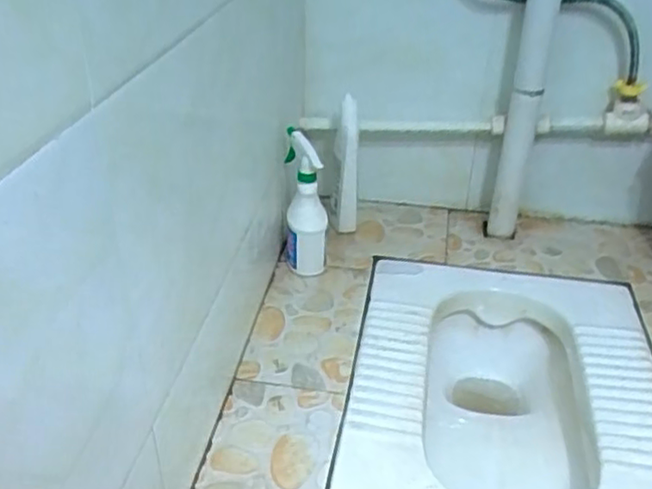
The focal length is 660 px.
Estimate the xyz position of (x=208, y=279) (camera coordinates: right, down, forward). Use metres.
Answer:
(-0.136, 0.041, 0.761)

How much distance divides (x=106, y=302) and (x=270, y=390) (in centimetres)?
43.6

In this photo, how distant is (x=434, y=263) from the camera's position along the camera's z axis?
115.6 centimetres

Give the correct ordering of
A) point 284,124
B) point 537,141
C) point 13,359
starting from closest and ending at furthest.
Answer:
point 13,359
point 284,124
point 537,141

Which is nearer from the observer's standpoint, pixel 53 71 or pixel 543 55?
pixel 53 71

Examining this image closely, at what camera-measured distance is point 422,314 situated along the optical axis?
1.03m

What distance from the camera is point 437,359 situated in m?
1.15

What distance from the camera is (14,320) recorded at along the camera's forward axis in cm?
36.1

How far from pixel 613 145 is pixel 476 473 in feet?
2.07

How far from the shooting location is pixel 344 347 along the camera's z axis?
944mm

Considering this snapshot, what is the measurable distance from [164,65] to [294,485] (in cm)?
47.1

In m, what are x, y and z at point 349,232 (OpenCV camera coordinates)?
(0.042, -0.020, 1.213)

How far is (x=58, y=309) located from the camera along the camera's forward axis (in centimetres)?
40.6

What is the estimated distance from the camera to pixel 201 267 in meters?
0.74

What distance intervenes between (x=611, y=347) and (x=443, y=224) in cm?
40.0

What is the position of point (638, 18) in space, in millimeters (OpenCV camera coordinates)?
(481, -346, 1062)

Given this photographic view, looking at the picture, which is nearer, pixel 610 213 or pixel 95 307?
pixel 95 307

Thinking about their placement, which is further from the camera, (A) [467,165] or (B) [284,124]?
(A) [467,165]

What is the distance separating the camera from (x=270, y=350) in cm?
93.5

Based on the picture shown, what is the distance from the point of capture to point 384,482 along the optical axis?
29.28 inches

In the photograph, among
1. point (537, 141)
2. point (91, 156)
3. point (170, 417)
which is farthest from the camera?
point (537, 141)

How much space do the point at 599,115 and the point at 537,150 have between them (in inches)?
4.62

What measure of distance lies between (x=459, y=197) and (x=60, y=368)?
98.2 centimetres
